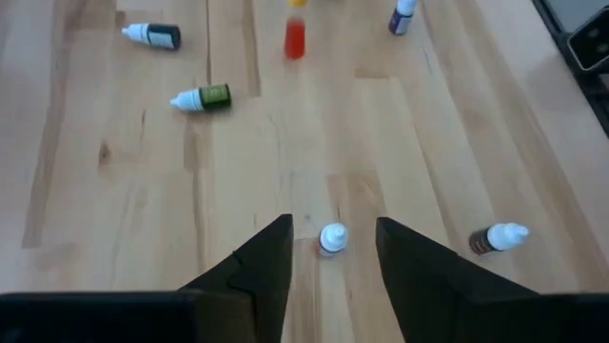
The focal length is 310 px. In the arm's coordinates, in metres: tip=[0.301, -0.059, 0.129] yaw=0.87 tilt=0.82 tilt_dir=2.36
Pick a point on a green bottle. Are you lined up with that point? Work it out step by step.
Green bottle: at (202, 97)
Where the gripper would land if lowered straight down: (308, 279)
Gap right in the image ≈ -0.086 m
Gap up in the image ≈ 0.135 m
Image right, in the arm's axes = (cos(yaw), sin(yaw)) = (cos(0.87), sin(0.87)) = (0.645, 0.764)
Image up, in the arm's axes = (-sin(yaw), cos(yaw)) = (-0.764, 0.645)
Move = gap right × image right + gap up × image up = -0.086 × (0.645, 0.764) + 0.135 × (-0.764, 0.645) = (-0.159, 0.021) m
New position = tip + move = (0.301, -0.059) + (-0.159, 0.021) = (0.142, -0.038) m
Distance to move = √((-0.159)² + 0.021²) = 0.160 m
Lined up (within 0.02 m)? 0.160 ≥ 0.02, so no
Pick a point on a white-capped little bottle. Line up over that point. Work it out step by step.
White-capped little bottle: at (332, 237)
Where the gripper would land if lowered straight down: (308, 279)
Gap right in the image ≈ 0.014 m
Gap up in the image ≈ 0.021 m
Image right, in the arm's axes = (cos(yaw), sin(yaw)) = (cos(0.87), sin(0.87)) = (0.645, 0.764)
Image up, in the arm's axes = (-sin(yaw), cos(yaw)) = (-0.764, 0.645)
Move = gap right × image right + gap up × image up = 0.014 × (0.645, 0.764) + 0.021 × (-0.764, 0.645) = (-0.007, 0.024) m
New position = tip + move = (0.301, -0.059) + (-0.007, 0.024) = (0.294, -0.035) m
Distance to move = √((-0.007)² + 0.024²) = 0.025 m
Lined up before the move (within 0.02 m)? 0.025 ≥ 0.02, so no
